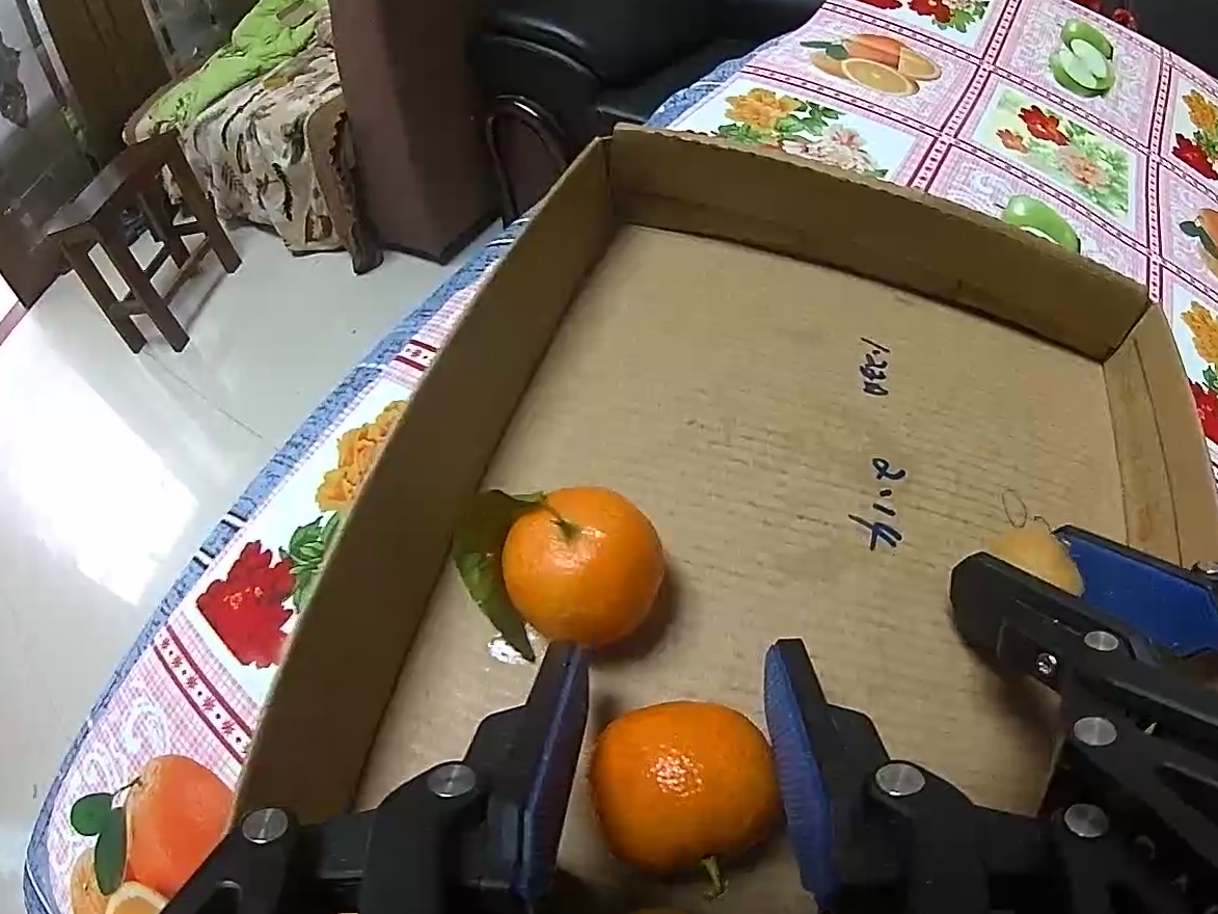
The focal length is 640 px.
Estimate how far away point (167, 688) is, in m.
0.133
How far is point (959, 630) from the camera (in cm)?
14.9
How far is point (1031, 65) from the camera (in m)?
0.304
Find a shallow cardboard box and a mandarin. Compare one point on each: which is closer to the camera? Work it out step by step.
Shallow cardboard box: at (656, 348), depth: about 19.0 cm
Mandarin: at (582, 564), depth: about 12.4 cm
Comparison: 12.4 < 19.0
Closer: mandarin
